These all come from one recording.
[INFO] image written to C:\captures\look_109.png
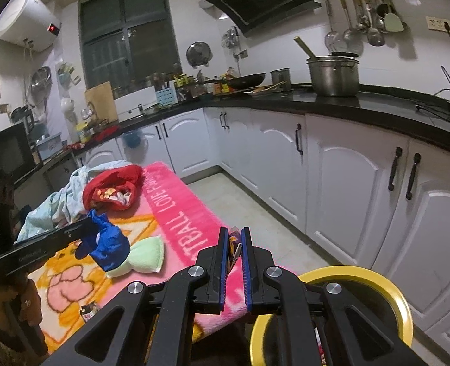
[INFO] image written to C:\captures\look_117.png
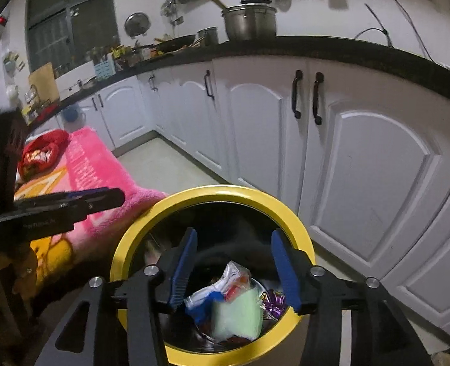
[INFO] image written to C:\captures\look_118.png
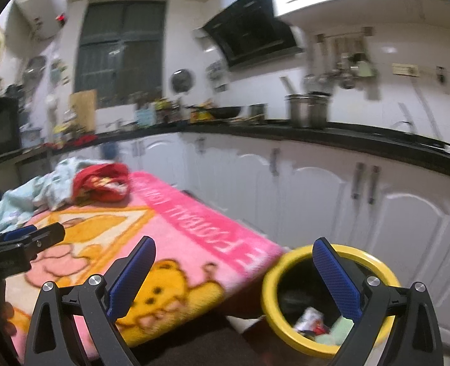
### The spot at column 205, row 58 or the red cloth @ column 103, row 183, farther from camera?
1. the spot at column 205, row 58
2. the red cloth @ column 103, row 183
1.

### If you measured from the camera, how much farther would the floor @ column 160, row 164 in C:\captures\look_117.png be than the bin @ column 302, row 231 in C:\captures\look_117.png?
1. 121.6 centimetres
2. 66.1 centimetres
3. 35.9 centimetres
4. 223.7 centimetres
1.

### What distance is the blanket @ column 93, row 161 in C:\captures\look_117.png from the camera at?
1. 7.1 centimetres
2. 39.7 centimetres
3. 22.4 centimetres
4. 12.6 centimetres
2.

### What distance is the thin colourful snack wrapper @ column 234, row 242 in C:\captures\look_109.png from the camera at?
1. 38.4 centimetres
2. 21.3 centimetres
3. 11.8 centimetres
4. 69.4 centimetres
3.

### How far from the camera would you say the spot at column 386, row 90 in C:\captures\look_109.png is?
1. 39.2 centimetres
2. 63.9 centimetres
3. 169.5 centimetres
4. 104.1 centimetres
2.

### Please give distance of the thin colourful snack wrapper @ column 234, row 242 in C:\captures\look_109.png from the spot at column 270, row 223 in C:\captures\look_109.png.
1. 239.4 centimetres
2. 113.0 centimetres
2.

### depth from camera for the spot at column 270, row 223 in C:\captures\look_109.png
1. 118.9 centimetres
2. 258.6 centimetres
1.

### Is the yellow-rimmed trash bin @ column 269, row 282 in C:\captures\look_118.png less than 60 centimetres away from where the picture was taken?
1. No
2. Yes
2.

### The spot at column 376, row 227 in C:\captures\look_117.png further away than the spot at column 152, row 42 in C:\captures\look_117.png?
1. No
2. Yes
1.

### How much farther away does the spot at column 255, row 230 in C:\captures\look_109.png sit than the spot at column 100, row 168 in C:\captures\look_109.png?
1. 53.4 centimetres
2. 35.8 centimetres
1.

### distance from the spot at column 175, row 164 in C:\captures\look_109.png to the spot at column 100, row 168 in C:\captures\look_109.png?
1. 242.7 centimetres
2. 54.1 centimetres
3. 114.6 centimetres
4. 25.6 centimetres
3.

